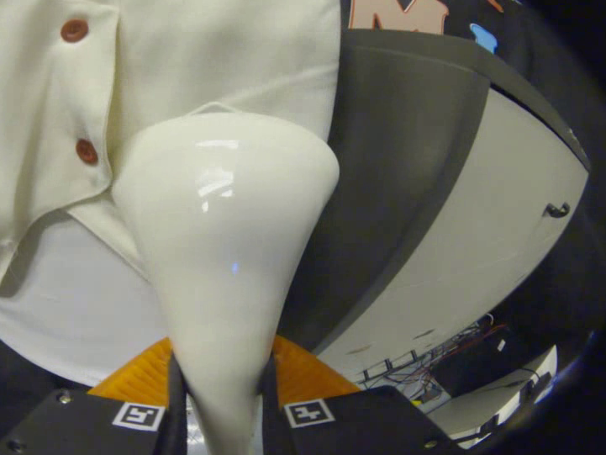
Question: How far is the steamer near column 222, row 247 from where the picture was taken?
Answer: 0.097 metres, roughly.

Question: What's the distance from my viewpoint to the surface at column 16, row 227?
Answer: Its depth is about 0.088 metres.

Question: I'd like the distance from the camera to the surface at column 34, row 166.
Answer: I'd estimate 0.079 metres.

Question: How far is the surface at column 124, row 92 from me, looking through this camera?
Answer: I'd estimate 0.079 metres.

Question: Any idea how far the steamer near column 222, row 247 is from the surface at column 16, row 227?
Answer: About 0.129 metres.

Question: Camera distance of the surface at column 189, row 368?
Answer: About 0.094 metres from the camera.

